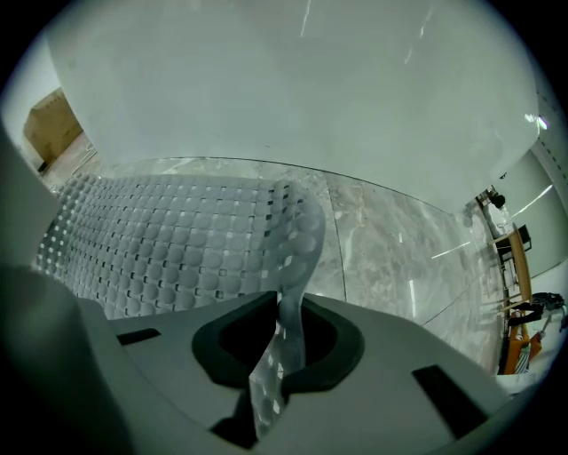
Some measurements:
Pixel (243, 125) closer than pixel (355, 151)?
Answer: Yep
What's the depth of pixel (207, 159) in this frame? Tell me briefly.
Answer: Around 9.6 inches.
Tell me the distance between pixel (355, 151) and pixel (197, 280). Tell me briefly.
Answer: About 13.8 inches apart.
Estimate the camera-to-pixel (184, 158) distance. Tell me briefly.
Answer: About 9.3 inches.
